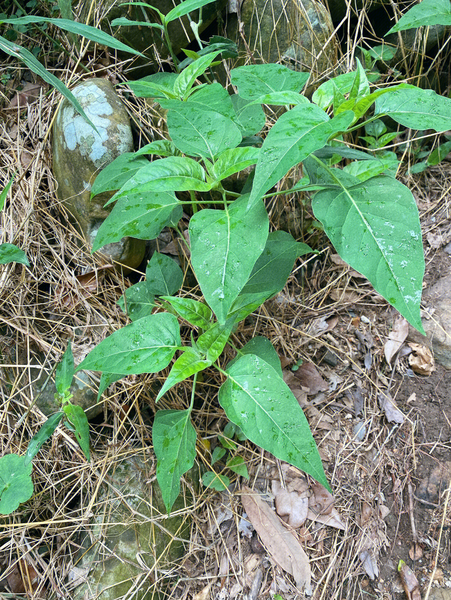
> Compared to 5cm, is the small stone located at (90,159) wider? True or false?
true
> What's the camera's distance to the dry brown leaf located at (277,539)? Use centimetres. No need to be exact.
52cm
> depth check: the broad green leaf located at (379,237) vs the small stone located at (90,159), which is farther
the small stone
